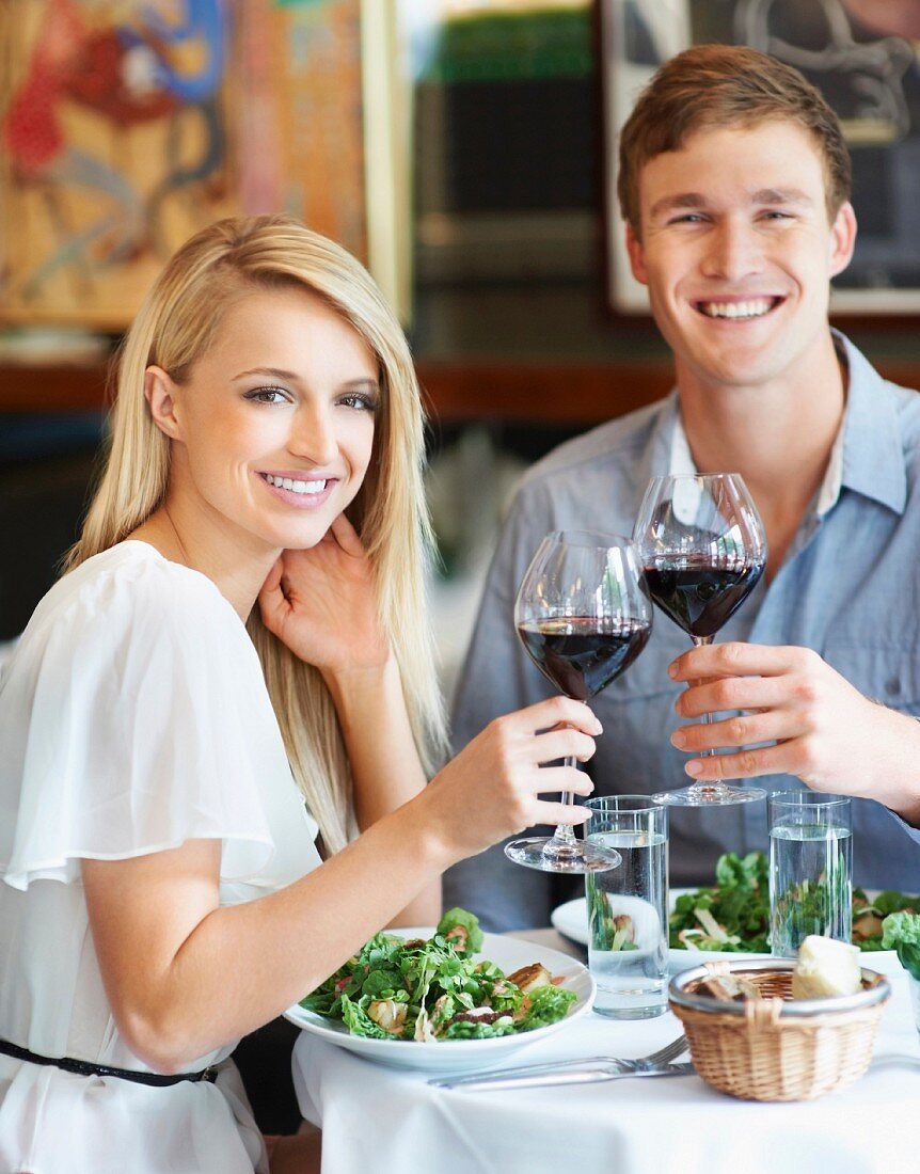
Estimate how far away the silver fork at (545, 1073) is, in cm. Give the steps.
Edges: (430, 1080), (689, 1057)
Actual size ≈ 15.2 cm
Apparent size = √((689 − 430)² + (1080 − 1057)²) = 260 px
Focal length ≈ 2920 px
Depth = focal length × actual size / apparent size = 2920 × 15.2 / 260 = 170.7 cm
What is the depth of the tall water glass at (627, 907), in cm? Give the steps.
Edges: (627, 794), (627, 1020)
Actual size ≈ 13.9 cm
Apparent size = 1020 − 794 = 226 px
Depth = focal length × actual size / apparent size = 2920 × 13.9 / 226 = 179.6 cm
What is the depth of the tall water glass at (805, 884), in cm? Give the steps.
Edges: (794, 790), (796, 957)
Actual size ≈ 10.5 cm
Apparent size = √((796 − 794)² + (957 − 790)²) = 167 px
Depth = focal length × actual size / apparent size = 2920 × 10.5 / 167 = 183.6 cm
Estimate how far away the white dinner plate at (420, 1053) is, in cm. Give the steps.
Edges: (286, 1016), (593, 985)
Actual size ≈ 18.2 cm
Apparent size = √((593 − 286)² + (1016 − 985)²) = 309 px
Depth = focal length × actual size / apparent size = 2920 × 18.2 / 309 = 172.0 cm
